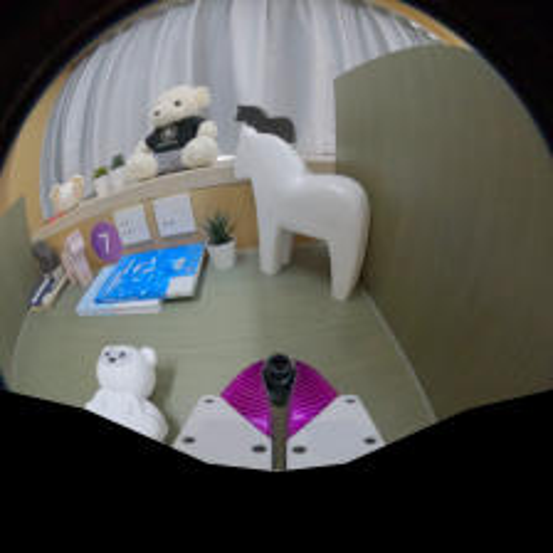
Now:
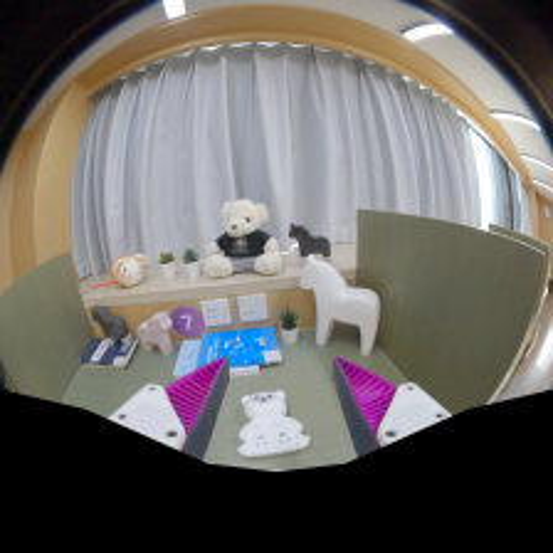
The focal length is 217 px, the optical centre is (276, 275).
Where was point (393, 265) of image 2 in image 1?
[391, 131]
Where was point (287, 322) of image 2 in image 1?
[216, 234]
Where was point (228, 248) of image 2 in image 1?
[155, 143]
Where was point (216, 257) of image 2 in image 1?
[137, 155]
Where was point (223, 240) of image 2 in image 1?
[152, 136]
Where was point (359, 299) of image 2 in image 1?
[325, 190]
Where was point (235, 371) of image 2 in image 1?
[128, 306]
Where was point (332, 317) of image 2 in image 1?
[279, 222]
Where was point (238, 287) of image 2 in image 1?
[154, 187]
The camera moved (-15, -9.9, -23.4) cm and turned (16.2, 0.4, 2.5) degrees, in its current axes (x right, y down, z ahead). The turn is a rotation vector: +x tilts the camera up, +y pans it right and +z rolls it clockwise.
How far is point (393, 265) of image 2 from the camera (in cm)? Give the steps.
Same point in image 1: (391, 131)
Lens distortion: too large to triangulate
Depth: about 47.2 cm
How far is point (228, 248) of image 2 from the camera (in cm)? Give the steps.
Same point in image 1: (155, 143)
Lens distortion: too large to triangulate
Depth: about 68.6 cm
